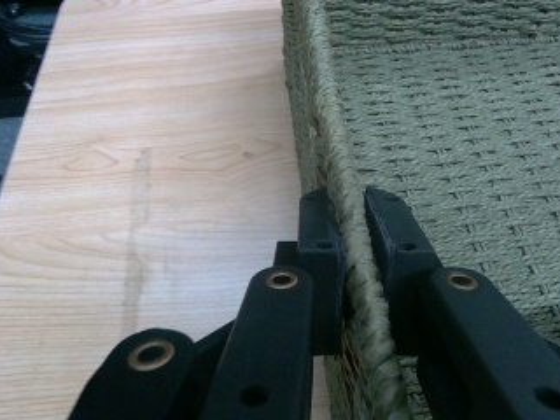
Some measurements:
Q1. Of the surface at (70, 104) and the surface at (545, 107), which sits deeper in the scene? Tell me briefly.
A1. The surface at (70, 104) is the farther one.

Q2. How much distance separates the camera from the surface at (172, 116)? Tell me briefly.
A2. Somewhere near 257 mm.

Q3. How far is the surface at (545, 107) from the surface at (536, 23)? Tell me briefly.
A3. About 84 mm, straight-line.

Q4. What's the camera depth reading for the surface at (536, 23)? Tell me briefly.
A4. Approximately 267 mm.

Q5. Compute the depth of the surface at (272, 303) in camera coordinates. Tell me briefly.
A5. It's 68 mm away.

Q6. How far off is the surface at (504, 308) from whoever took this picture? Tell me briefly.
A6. The surface at (504, 308) sits about 62 mm away.

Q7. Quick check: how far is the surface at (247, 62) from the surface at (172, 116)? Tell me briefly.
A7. Looks like 70 mm.

